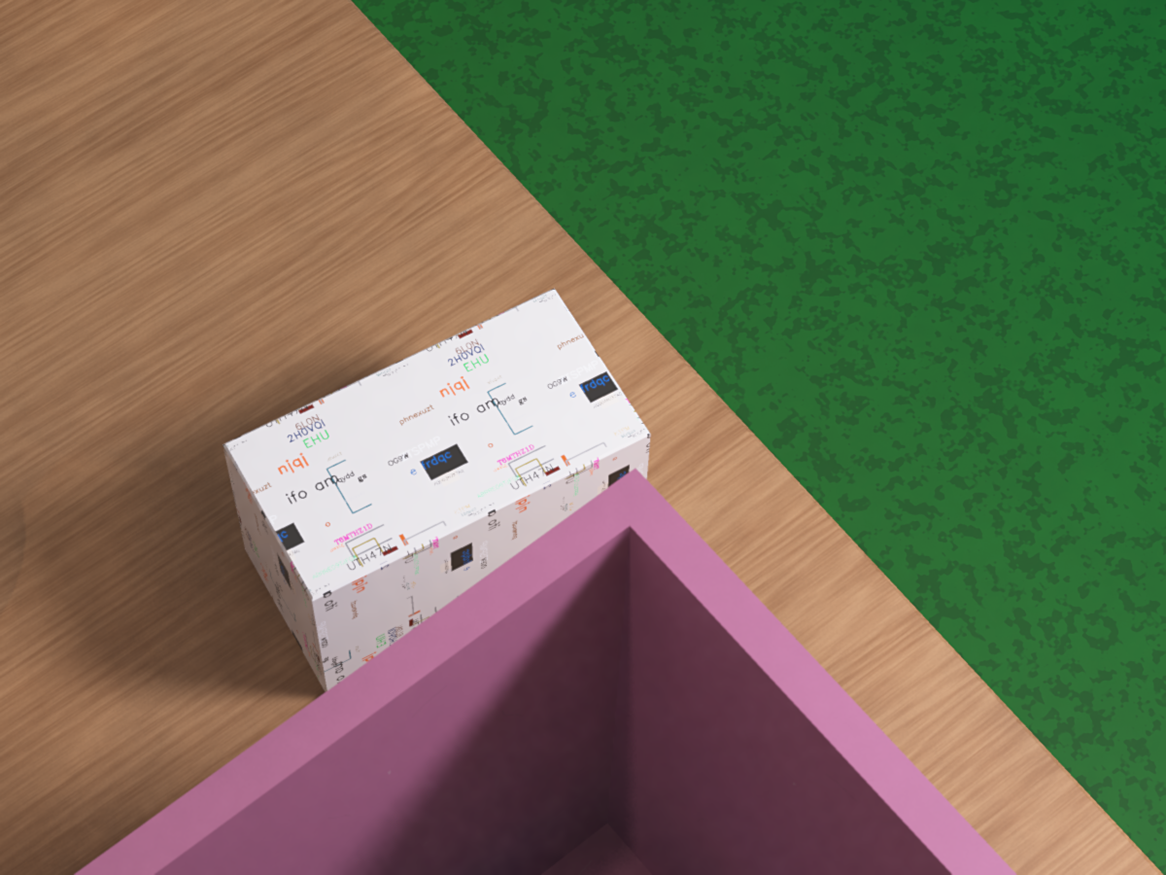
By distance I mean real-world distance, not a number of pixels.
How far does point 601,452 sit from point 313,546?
0.098 m

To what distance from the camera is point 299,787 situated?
25.40 inches

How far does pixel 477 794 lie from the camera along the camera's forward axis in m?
0.745

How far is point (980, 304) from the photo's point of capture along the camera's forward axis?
1.764 m

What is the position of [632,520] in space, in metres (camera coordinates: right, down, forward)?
(0.013, 0.021, 0.670)

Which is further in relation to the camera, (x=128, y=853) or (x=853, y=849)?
(x=853, y=849)

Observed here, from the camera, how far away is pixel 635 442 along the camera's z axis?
84.5 centimetres

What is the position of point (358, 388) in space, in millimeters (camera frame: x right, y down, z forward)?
(-74, -16, 851)

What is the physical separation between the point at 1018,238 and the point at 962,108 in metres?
0.114

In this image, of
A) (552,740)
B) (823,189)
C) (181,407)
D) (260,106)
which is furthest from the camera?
(823,189)

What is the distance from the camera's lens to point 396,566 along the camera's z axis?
0.826m

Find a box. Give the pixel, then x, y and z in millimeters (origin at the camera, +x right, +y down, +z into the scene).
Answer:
(428, 478), at (-50, 13, 835)

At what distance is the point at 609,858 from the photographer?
853mm

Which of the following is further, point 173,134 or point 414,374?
point 173,134

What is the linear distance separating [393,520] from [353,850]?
0.148 metres

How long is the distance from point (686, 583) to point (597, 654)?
0.073 meters

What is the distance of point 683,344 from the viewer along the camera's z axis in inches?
68.69

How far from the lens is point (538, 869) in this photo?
0.844 metres
